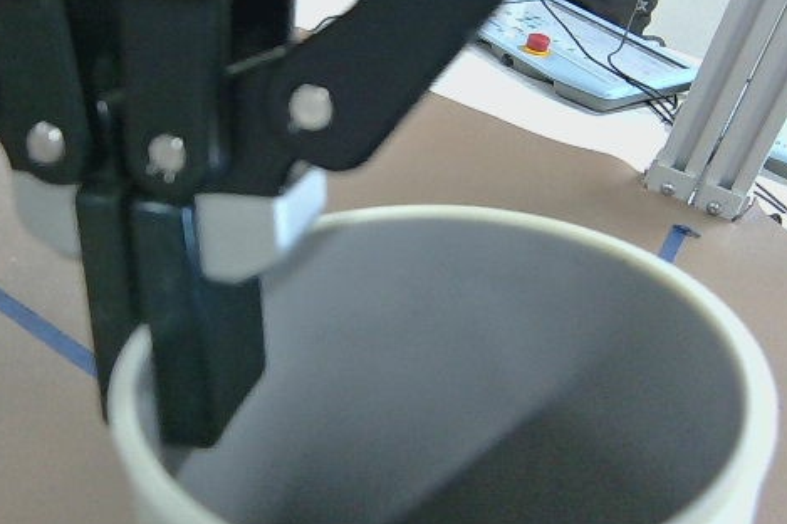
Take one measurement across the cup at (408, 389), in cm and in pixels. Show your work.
Physical size: about 8.7 cm
Edge pixels: (111, 389), (774, 389)
Size in pixels = 774 - 111 = 663 px
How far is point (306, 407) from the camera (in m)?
0.142
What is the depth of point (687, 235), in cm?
52.7
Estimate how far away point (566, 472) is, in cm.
14.2
